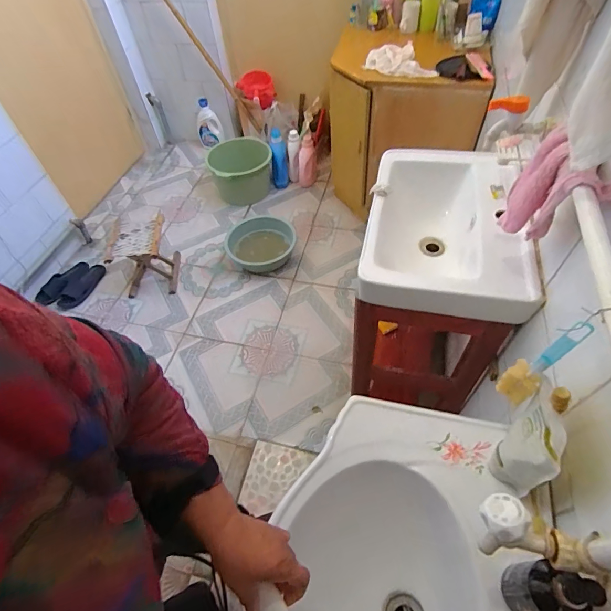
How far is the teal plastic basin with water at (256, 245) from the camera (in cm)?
189.7
